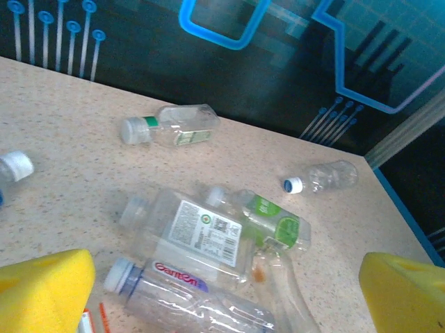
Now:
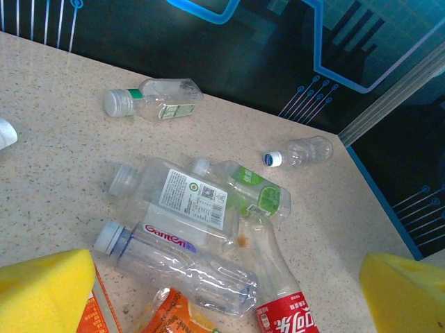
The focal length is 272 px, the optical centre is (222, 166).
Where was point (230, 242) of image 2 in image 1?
[243, 280]
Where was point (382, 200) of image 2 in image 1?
[415, 229]
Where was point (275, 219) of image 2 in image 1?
[294, 252]
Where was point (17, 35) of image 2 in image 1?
[44, 67]
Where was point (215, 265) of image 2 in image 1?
[227, 304]
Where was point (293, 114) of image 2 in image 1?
[315, 136]
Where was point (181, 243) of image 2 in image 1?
[192, 281]
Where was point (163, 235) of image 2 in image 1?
[173, 273]
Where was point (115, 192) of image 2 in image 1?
[125, 223]
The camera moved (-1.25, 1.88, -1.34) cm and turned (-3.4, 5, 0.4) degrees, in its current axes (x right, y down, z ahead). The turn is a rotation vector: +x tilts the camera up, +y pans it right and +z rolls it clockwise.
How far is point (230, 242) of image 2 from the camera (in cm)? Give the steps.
Same point in image 1: (243, 280)
Lens distortion: small
Without the rotation = (243, 280) rotated by (3.4, -5, -0.4) degrees = (220, 261)
Disparity in y = 261 − 242 = 19 px
Pixels from centre = 261 − 166 = 95 px
Depth = (focal length × move down − pixels from centre × move ahead) / disparity = (272 × 1.88 − 95 × (-1.34)) / 19 = (511.36 − (-127.3)) / 19 = 638.66 / 19 = 33.6 cm
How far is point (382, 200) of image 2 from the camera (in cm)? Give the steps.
Same point in image 1: (415, 229)
Lens distortion: small
Without the rotation = (415, 229) rotated by (3.4, -5, -0.4) degrees = (380, 208)
Disparity in y = 208 − 200 = 8 px, too small to triangulate
Depth ≈ 73.7 cm
